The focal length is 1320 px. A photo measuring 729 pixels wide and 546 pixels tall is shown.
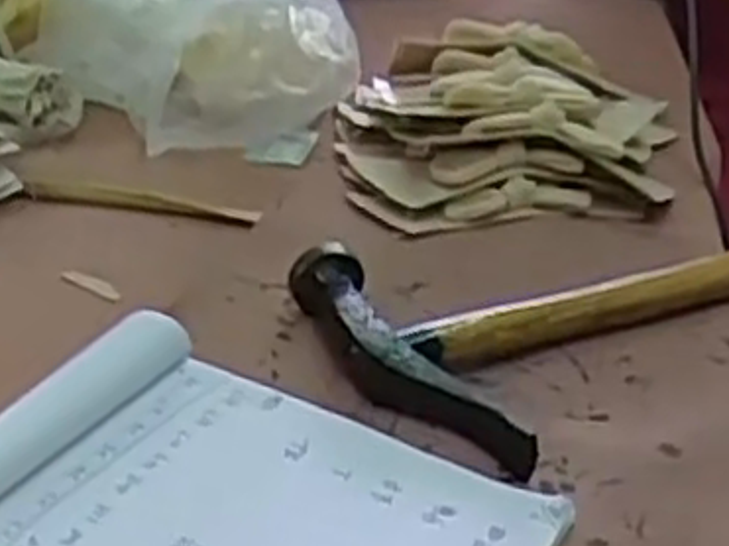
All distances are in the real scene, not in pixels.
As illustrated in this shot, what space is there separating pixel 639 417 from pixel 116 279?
0.843ft

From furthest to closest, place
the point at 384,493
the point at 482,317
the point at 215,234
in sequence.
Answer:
the point at 215,234 → the point at 482,317 → the point at 384,493

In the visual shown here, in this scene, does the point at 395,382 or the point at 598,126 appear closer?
the point at 395,382

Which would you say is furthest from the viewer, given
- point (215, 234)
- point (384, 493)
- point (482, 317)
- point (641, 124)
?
point (641, 124)

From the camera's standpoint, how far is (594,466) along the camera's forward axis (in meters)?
0.517

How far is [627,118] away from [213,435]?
0.328 metres

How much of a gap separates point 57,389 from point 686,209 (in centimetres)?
35.6

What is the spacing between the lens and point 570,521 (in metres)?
0.482

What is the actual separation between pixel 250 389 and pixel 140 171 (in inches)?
8.01

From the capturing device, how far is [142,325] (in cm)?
55.3

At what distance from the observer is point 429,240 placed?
67.2 cm

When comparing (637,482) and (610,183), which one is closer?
(637,482)

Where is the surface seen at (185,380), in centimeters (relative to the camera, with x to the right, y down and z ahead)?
(-7.4, 4.5, 55.2)

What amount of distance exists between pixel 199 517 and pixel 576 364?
0.630 feet

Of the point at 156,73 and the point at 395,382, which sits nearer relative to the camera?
the point at 395,382

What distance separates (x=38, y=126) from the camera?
2.431 feet

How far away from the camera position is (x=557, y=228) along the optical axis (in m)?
0.695

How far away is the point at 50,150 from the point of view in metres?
0.740

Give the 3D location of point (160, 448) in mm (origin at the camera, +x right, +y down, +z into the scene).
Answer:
(-79, 68, 513)

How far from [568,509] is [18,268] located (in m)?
0.304

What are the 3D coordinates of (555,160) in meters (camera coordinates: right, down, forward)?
(0.101, -0.060, 0.700)

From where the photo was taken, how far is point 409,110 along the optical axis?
2.375ft

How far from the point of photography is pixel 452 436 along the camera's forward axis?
1.721ft
